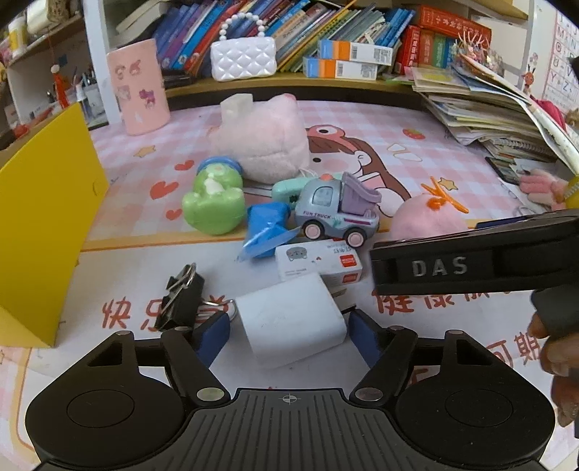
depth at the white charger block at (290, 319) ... 130 millimeters
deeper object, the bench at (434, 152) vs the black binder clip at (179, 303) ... The bench
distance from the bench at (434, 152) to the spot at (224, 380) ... 365 millimeters
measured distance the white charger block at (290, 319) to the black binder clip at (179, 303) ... 69 millimeters
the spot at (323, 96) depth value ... 466 millimeters
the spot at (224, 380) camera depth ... 136 millimeters
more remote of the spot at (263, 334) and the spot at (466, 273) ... The spot at (263, 334)
